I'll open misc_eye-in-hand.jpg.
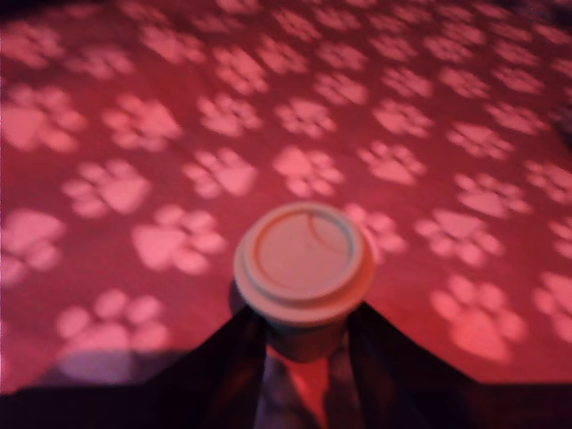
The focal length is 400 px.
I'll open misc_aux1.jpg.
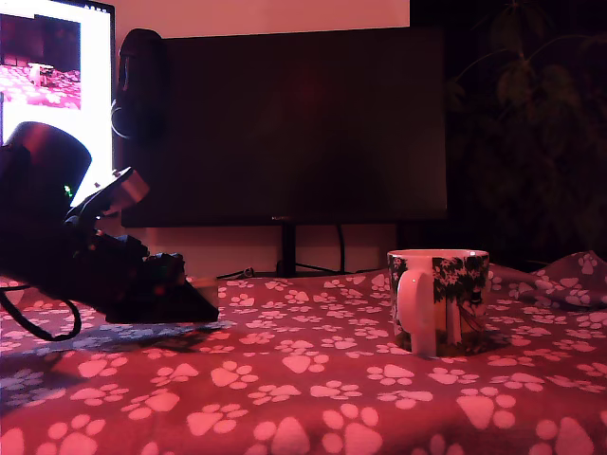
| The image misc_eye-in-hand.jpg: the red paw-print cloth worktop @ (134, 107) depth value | 8 inches |
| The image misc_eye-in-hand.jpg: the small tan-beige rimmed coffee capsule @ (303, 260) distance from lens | 4 inches |
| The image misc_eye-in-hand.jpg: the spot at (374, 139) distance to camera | 9 inches |
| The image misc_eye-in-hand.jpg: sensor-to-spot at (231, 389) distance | 3 inches |
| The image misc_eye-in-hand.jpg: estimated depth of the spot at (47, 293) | 5 inches |
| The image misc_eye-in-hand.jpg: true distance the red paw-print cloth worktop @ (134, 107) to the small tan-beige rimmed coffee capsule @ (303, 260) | 6 inches |
